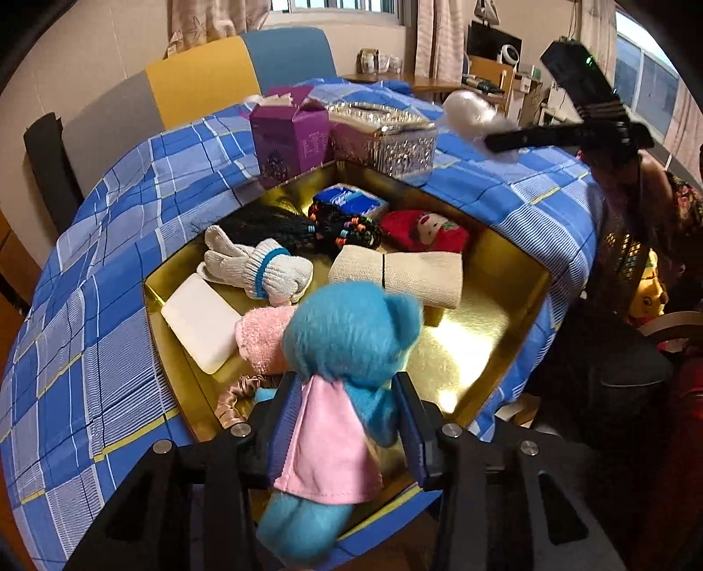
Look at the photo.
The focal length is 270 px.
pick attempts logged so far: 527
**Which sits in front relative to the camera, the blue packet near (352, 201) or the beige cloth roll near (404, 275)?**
the beige cloth roll

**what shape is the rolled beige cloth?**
It's roughly a cylinder.

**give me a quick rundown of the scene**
A gripper is at a bed, with a plush toy between its jaws over a tray of small soft items and other bits. A purple box and a shiny silver box sit behind the tray. Another gripper is off to the right with something whitish at its tips, and there are curtains and windows in the background.

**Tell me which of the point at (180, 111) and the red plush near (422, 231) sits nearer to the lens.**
the red plush near (422, 231)

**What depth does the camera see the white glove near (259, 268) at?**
20.3cm

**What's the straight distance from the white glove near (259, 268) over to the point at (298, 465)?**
15.2cm

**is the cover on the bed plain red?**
No, it's blue plaid.

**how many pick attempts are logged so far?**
527 pick attempts

